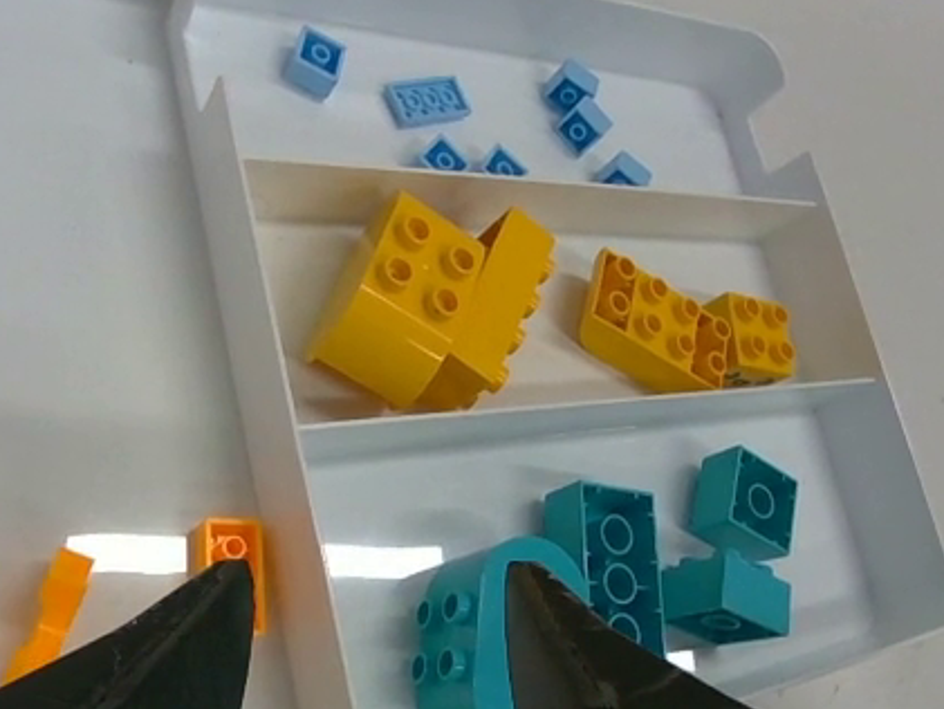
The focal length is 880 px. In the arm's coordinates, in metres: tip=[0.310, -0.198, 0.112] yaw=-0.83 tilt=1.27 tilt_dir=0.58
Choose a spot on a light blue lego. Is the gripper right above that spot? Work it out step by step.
Light blue lego: pixel (460, 663)
Spot straight below the gripper: (227, 659)
Error right in the picture ≈ 0.055 m
Error up in the picture ≈ -0.002 m
Picture right, in the arm's axes = (cos(yaw), sin(yaw)) = (cos(-0.83), sin(-0.83)) = (0.675, -0.738)
Picture up, in the arm's axes = (-sin(yaw), cos(yaw)) = (0.738, 0.675)
Move = error right × picture right + error up × picture up = 0.055 × (0.675, -0.738) + (-0.002) × (0.738, 0.675) = (0.036, -0.042) m
Target = tip + move = (0.310, -0.198) + (0.036, -0.042) = (0.346, -0.240) m
Distance to move = √(0.036² + (-0.042)²) = 0.055 m
Lined up (within 0.02 m)? 0.055 ≥ 0.02, so no
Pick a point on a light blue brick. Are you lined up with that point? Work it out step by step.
Light blue brick: pixel (317, 57)
Spot straight below the gripper: (227, 659)
Error right in the picture ≈ 0.010 m
Error up in the picture ≈ 0.194 m
Picture right, in the arm's axes = (cos(yaw), sin(yaw)) = (cos(-0.83), sin(-0.83)) = (0.675, -0.738)
Picture up, in the arm's axes = (-sin(yaw), cos(yaw)) = (0.738, 0.675)
Move = error right × picture right + error up × picture up = 0.010 × (0.675, -0.738) + 0.194 × (0.738, 0.675) = (0.150, 0.124) m
Target = tip + move = (0.310, -0.198) + (0.150, 0.124) = (0.460, -0.074) m
Distance to move = √(0.150² + 0.124²) = 0.195 m
Lined up (within 0.02 m)? 0.195 ≥ 0.02, so no
